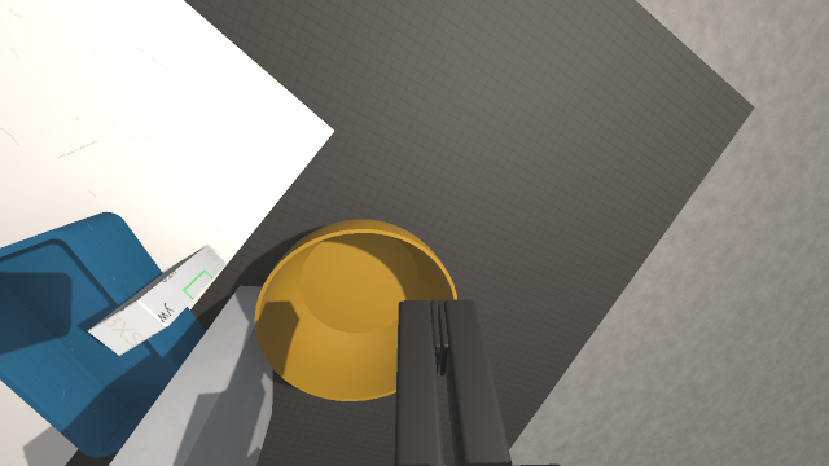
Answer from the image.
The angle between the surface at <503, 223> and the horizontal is 0 degrees.
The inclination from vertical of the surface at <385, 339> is 31 degrees.
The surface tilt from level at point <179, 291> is 90 degrees.
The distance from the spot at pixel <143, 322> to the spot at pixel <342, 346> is 6 inches.
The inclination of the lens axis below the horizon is 69 degrees.
